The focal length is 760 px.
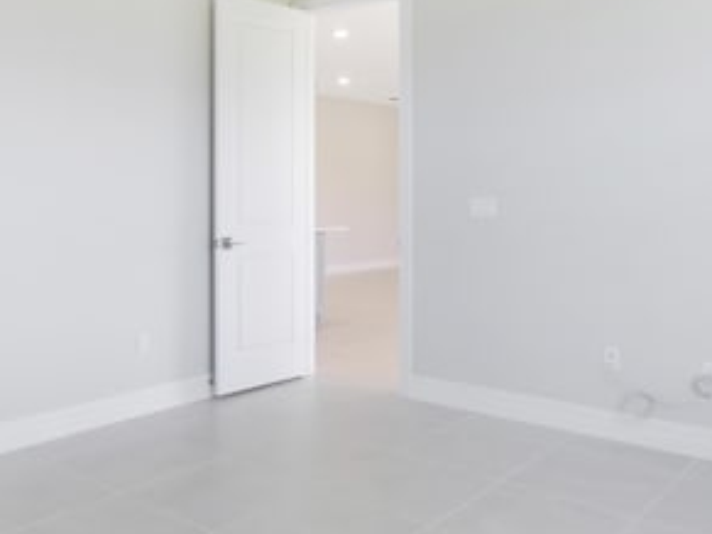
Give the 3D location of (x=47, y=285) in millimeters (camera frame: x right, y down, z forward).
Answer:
(-1546, 86, 3764)

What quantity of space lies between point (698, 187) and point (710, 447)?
46.7 inches

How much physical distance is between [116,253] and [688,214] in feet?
9.47

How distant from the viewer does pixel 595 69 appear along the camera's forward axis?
3.86m

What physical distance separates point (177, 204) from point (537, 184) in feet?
6.65

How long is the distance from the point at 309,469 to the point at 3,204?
6.18 ft

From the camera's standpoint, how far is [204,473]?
11.3 feet

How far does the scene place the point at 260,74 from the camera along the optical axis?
468 cm

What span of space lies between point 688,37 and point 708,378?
5.18 ft

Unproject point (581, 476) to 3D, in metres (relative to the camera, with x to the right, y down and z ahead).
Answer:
(0.96, 0.89, 3.51)

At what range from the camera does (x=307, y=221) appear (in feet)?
16.8

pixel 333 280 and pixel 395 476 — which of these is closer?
pixel 395 476

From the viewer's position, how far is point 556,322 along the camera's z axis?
4.12 m

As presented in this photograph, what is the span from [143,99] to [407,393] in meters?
2.31

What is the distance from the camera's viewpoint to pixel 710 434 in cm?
371

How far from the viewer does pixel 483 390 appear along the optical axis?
14.5 feet

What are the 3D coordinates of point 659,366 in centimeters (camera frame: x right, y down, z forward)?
(144, 46, 383)

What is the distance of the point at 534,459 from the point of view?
3.71m

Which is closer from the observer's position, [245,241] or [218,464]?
[218,464]

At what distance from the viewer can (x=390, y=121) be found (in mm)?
12477

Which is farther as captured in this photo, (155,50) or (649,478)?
(155,50)

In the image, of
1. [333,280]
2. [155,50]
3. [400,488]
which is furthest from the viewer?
[333,280]

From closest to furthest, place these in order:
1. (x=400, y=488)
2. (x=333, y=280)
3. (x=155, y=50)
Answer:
1. (x=400, y=488)
2. (x=155, y=50)
3. (x=333, y=280)
